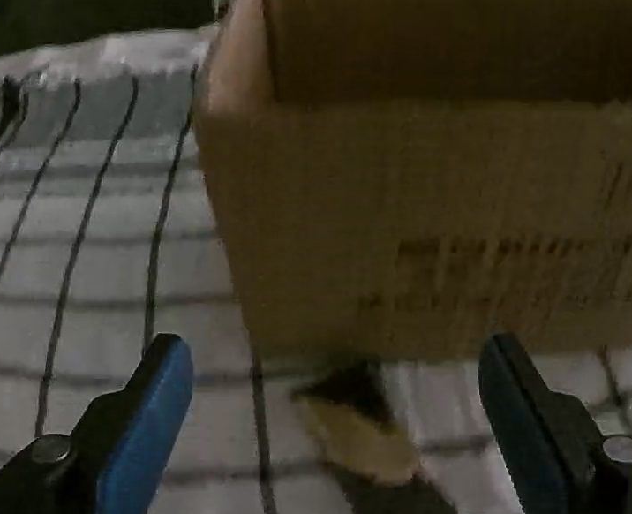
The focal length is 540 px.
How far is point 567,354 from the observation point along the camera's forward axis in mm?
257

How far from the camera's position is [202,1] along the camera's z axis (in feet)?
1.867

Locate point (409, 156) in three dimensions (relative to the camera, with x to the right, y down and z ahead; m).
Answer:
(0.029, -0.031, 0.164)

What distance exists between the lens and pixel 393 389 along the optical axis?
25.6 centimetres

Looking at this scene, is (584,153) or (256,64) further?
(256,64)

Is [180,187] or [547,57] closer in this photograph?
[547,57]

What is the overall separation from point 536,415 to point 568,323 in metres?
0.168

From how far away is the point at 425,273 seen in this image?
0.207 meters

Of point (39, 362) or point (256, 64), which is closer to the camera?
point (256, 64)

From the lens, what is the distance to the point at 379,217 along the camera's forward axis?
0.607 ft

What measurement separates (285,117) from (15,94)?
0.464 meters

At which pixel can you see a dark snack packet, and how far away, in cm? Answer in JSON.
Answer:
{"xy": [373, 452], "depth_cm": 22.3}

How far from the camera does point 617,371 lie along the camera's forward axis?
0.245 meters

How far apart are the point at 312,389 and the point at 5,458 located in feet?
0.544

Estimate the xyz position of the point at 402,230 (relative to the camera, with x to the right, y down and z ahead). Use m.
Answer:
(0.030, -0.009, 0.189)

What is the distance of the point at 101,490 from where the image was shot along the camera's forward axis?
0.236ft

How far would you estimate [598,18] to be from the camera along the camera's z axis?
25.2 cm

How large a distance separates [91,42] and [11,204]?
0.272 metres
